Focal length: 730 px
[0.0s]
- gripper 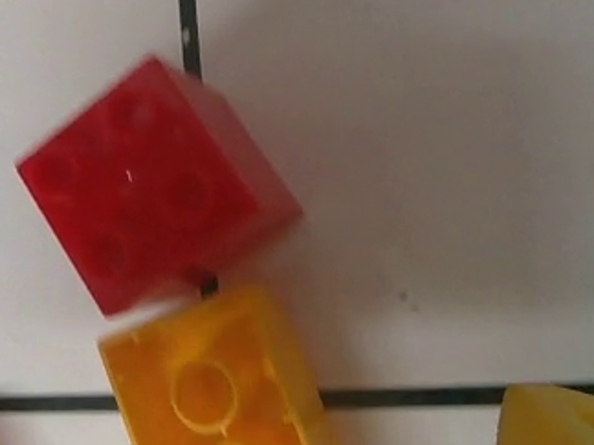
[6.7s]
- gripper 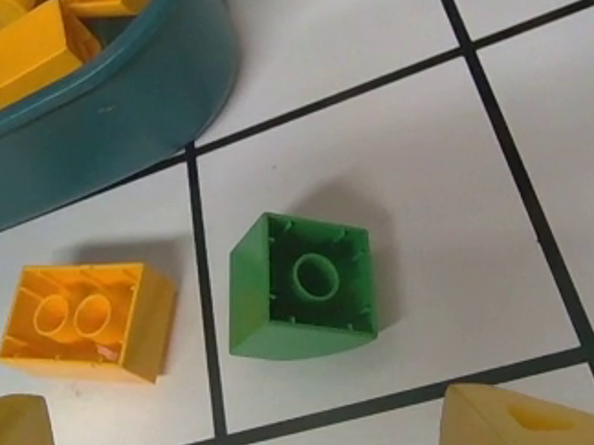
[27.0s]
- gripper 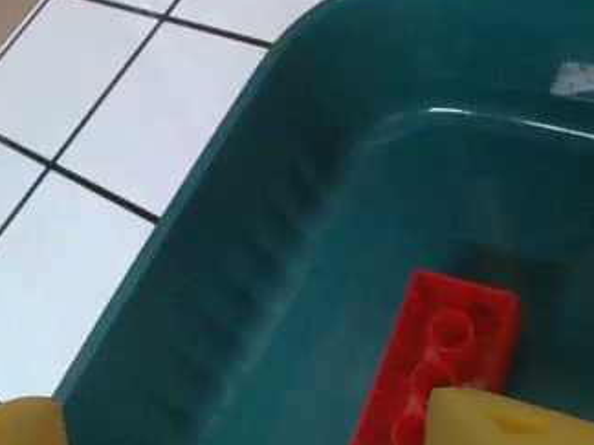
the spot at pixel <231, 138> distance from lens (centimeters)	23
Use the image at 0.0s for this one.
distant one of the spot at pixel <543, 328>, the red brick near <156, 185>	spot at pixel <543, 328>
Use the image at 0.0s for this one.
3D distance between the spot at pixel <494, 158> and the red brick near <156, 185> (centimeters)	7
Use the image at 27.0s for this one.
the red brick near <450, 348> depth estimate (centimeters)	22
